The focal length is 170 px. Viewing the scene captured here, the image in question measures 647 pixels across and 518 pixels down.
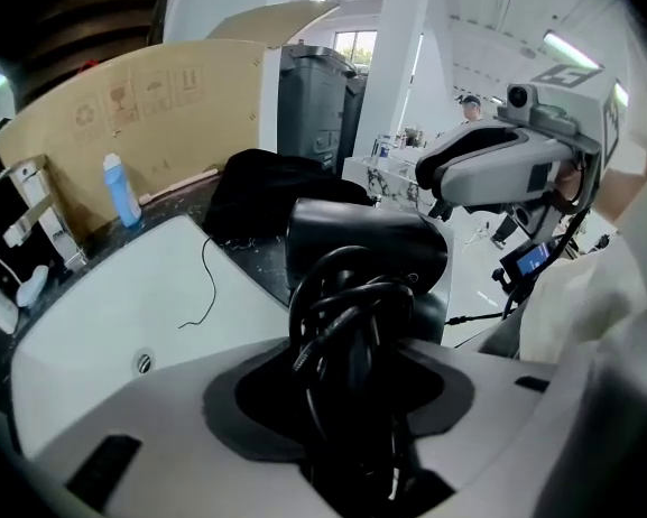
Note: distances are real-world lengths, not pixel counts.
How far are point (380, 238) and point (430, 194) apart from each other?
26.24 inches

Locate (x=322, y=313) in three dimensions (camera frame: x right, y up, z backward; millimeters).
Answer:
(-1, -33, -102)

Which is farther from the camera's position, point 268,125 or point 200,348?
point 268,125

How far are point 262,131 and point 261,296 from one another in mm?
693

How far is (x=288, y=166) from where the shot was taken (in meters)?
0.35

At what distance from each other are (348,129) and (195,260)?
4.667 feet

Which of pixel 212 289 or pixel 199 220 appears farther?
pixel 199 220

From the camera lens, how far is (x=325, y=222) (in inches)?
4.41

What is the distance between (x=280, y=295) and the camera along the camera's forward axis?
5.53 inches

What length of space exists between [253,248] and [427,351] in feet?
0.58

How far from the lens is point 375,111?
2.907 ft

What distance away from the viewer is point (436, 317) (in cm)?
12.9

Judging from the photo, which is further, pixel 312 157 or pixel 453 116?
pixel 453 116

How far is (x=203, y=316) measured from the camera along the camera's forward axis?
0.424ft

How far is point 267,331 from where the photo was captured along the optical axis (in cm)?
12.4

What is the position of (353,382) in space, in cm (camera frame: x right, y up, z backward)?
(1.6, -7.2, -8.5)

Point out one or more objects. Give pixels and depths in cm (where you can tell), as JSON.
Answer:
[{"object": "bag", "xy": [271, 183]}, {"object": "black hair dryer", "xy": [364, 242], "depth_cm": 11.2}]

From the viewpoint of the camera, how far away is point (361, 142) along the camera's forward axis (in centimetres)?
106.7
